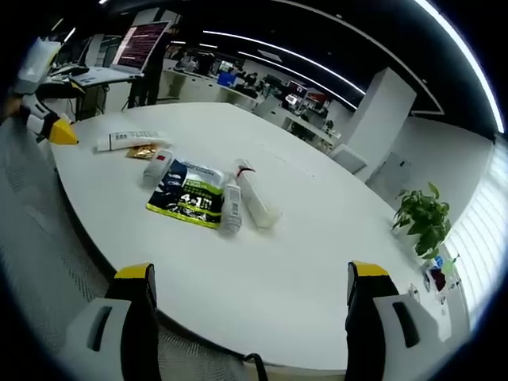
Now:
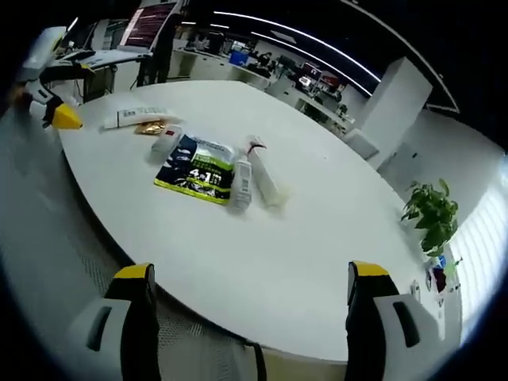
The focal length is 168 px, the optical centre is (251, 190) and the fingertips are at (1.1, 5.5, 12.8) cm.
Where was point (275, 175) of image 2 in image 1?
[264, 196]
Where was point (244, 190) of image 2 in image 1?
[235, 213]
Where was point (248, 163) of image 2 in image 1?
[237, 187]
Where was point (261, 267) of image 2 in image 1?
[254, 287]
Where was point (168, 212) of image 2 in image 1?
[160, 235]
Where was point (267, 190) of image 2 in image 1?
[256, 211]
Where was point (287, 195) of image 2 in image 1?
[277, 215]
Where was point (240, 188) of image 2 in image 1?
[231, 212]
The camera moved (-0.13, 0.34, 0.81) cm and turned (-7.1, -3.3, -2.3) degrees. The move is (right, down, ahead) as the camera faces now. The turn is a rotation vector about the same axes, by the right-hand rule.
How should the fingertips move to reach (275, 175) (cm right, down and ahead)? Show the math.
In image 1: (264, 196)
Lens distortion: small
Corrected for the turn = (264, 196) rotated by (7.1, 3.3, 2.3) degrees = (274, 176)
Parallax in x = 274 - 275 = -1 px, too small to triangulate
Depth: about 27.8 cm
Right of the camera = (x - centre x) * depth / focal length = (275 - 251) * 27.8 / 168 = 4.0 cm
Down from the camera = (y - centre y) * depth / focal length = (175 - 190) * 27.8 / 168 = -2.5 cm
Offset = (right, down, depth) - fingertips = (4.0, -2.5, 27.8) - (1.1, 5.5, 12.8) = (2.9, -8.0, 15.0) cm
Between the fingers? no
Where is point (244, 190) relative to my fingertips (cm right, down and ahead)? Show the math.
In image 1: (235, 213)
Lens distortion: small
Corrected for the turn = (235, 213) rotated by (7.1, 3.3, 2.3) degrees = (244, 192)
Parallax in y = 192 - 190 = 2 px, too small to triangulate
Depth: about 24.0 cm
Right of the camera = (x - centre x) * depth / focal length = (244 - 251) * 24.0 / 168 = -1.0 cm
Down from the camera = (y - centre y) * depth / focal length = (190 - 190) * 24.0 / 168 = 0.0 cm
Offset = (right, down, depth) - fingertips = (-1.0, 0.0, 24.0) - (1.1, 5.5, 12.8) = (-2.1, -5.5, 11.2) cm
Between the fingers? no
